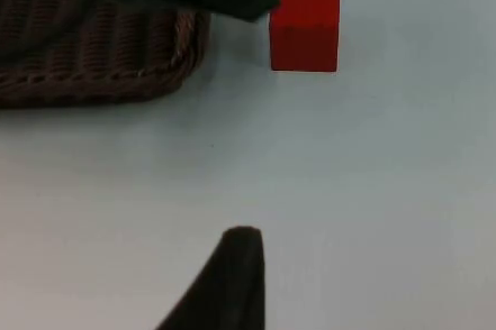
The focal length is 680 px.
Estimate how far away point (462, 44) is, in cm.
52.5
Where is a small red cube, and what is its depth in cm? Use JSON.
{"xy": [306, 19], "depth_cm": 47.2}
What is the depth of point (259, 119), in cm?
48.2
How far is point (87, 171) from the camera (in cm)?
45.7
